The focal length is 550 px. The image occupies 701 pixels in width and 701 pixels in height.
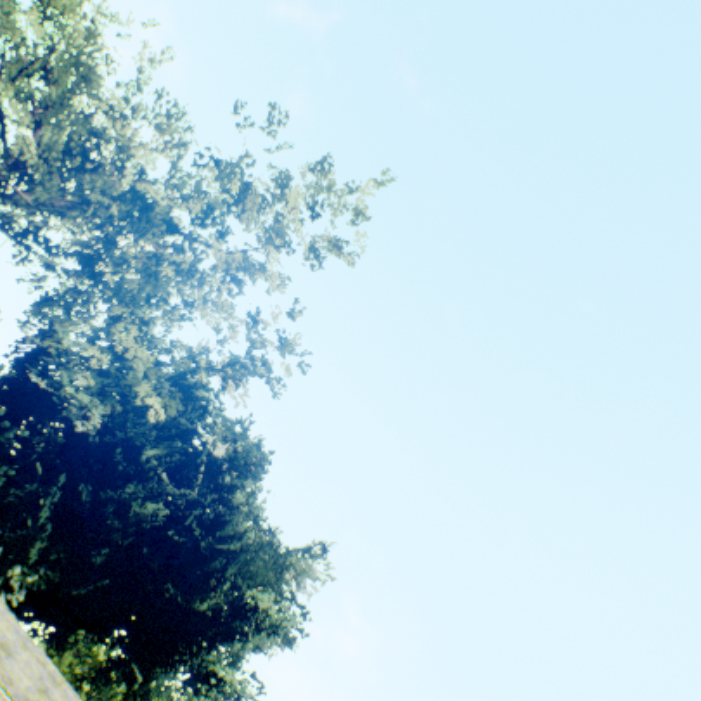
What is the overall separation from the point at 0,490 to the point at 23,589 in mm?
8344

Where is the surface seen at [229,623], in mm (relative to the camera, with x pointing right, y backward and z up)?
(-9739, -41977, -21289)

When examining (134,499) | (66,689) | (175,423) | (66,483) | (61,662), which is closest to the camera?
(66,689)

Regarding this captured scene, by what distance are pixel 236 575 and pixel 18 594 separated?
17406 mm

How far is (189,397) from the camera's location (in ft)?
172

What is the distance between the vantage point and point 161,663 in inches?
1909

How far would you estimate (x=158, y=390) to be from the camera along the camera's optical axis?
46.9 m

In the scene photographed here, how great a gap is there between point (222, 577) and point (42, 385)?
22.5 meters

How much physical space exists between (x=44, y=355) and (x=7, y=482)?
1048cm

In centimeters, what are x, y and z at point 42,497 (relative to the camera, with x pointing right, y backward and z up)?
(-2425, -4008, -1157)

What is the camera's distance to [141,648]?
49.7m

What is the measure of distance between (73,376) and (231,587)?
22.7m

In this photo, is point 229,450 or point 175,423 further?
point 229,450

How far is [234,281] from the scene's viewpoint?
16205 mm

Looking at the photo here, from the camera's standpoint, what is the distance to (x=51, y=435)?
137 feet

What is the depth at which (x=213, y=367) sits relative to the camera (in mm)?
23041

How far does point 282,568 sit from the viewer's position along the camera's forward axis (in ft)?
157

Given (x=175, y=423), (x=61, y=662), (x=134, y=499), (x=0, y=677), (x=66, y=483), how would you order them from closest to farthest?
(x=0, y=677), (x=134, y=499), (x=175, y=423), (x=66, y=483), (x=61, y=662)

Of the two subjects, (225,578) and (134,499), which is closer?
(134,499)

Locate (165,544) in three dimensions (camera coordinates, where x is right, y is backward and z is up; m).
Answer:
(-16.56, -46.59, -17.08)

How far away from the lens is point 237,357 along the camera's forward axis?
180 ft

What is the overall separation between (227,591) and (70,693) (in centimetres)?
2424
